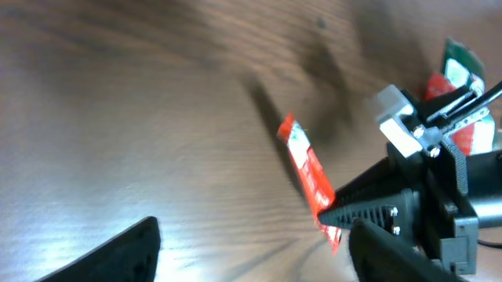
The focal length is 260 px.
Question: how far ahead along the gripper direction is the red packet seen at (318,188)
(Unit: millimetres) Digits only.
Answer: 109

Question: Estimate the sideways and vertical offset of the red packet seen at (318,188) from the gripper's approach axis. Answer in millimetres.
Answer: right 57; down 61

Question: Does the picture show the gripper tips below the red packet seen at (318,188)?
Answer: yes

